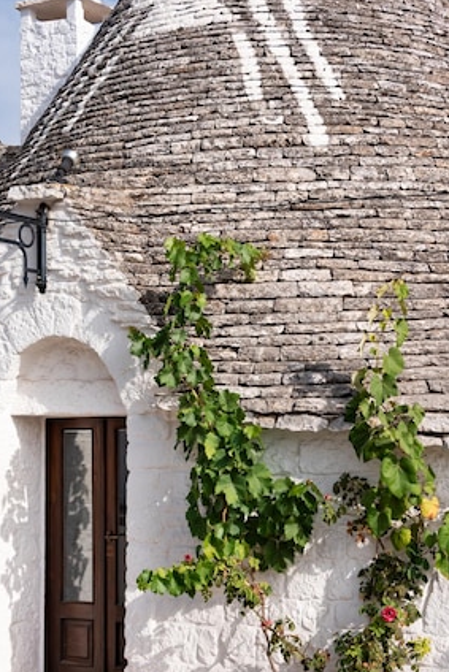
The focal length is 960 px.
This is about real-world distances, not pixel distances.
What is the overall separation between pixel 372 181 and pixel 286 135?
2.69 ft

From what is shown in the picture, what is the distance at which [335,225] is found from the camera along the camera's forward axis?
262 inches

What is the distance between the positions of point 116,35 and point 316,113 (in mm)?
2663

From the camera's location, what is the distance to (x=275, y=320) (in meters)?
5.94

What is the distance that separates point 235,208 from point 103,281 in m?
1.36

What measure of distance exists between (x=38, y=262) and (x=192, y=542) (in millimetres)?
2066

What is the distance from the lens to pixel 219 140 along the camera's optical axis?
7563 mm

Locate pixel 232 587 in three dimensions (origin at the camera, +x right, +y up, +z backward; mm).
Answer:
(42, -1362, -5295)

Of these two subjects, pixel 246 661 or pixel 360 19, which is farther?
pixel 360 19

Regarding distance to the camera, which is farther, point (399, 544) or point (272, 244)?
point (272, 244)

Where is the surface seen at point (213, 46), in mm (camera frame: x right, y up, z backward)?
(-97, 2526, -8294)

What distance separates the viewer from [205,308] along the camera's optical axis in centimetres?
617

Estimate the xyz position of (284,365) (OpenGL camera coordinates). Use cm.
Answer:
(35, -17, -567)

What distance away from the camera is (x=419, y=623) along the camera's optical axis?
5.16 meters

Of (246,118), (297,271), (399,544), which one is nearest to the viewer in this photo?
(399,544)

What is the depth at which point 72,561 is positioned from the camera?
6864 mm

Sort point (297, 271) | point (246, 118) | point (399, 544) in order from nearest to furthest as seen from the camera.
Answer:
point (399, 544) < point (297, 271) < point (246, 118)

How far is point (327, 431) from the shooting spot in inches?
212

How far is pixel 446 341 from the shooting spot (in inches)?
219

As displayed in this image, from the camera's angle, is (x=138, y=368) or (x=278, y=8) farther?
(x=278, y=8)

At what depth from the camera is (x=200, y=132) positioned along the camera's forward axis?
7690 mm

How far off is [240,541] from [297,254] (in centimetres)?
200

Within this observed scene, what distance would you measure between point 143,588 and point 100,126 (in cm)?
444
